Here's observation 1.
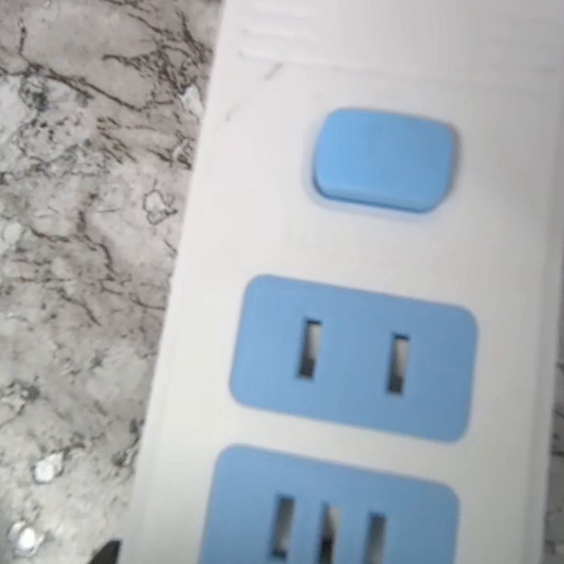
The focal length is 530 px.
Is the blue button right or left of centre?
Right
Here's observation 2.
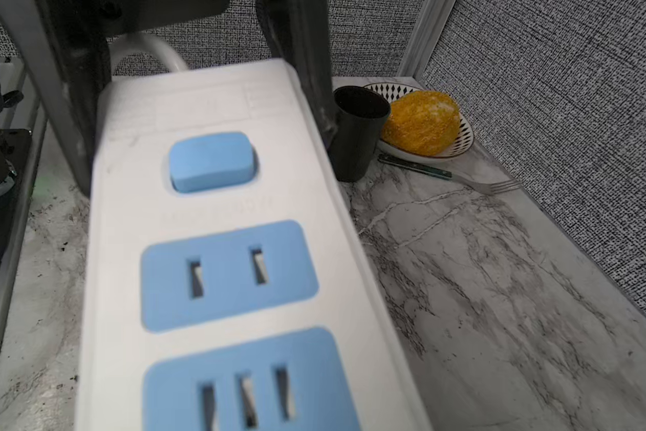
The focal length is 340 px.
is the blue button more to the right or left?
Left
